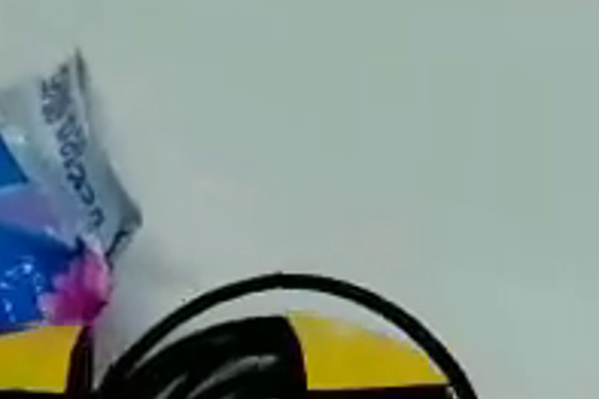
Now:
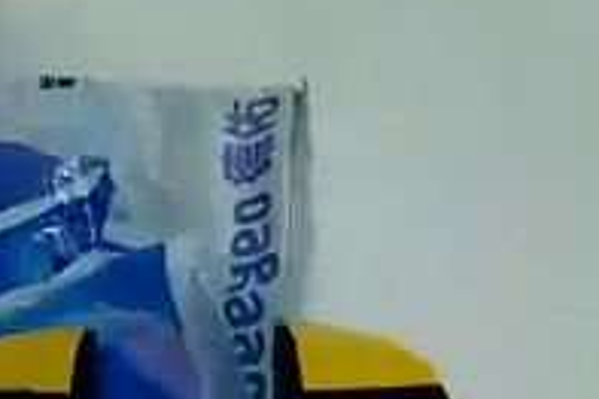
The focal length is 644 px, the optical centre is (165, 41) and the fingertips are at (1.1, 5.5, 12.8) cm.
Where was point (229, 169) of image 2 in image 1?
[48, 116]
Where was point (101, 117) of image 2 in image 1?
out of view
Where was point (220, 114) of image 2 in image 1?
[36, 90]
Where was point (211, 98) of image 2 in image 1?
[29, 84]
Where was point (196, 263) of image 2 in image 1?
[50, 190]
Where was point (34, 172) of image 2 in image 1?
out of view
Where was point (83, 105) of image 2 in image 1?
out of view
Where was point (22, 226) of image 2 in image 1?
out of view
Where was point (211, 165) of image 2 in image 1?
[37, 120]
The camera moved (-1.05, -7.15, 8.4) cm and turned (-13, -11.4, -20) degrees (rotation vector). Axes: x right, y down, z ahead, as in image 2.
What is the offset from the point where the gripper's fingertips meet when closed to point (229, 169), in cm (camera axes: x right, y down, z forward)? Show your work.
Same point in image 1: (48, 116)
Lens distortion: small
Without the rotation = (48, 116) rotated by (13, 11.4, 20) degrees = (182, -50)
Parallax in y = -50 - 169 = -219 px
Pixels from centre = -50 - 41 = -91 px
Depth = (focal length · move down - pixels from centre · move ahead) / parallax = (644 · (-7.15) - (-91) · 8.4) / (-219) = (-4604.6 - (-764.4)) / (-219) = -3840.2 / (-219) = 17.5 cm
Right of the camera = (x - centre x) · depth / focal length = (229 - 165) · 17.5 / 644 = 1.7 cm
Down from the camera = (y - centre y) · depth / focal length = (169 - 41) · 17.5 / 644 = 3.5 cm
From the fingertips = (right, down, depth) - fingertips = (1.7, 3.5, 17.5) - (1.1, 5.5, 12.8) = (0.6, -2.0, 4.7) cm
Is that point where the fingertips would close? no
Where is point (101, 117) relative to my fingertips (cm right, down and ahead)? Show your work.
Same point in image 1: out of view, so can't triangulate
Depth by eye ≈ 19.5 cm
Right of the camera = (x - centre x) · depth / focal length = (101 - 165) · 19.5 / 644 = -1.9 cm
Down from the camera = (y - centre y) · depth / focal length = (117 - 41) · 19.5 / 644 = 2.3 cm
From the fingertips = (right, down, depth) - fingertips = (-1.9, 2.3, 19.5) - (1.1, 5.5, 12.8) = (-3.0, -3.2, 6.7) cm
Is that point where the fingertips would close? no
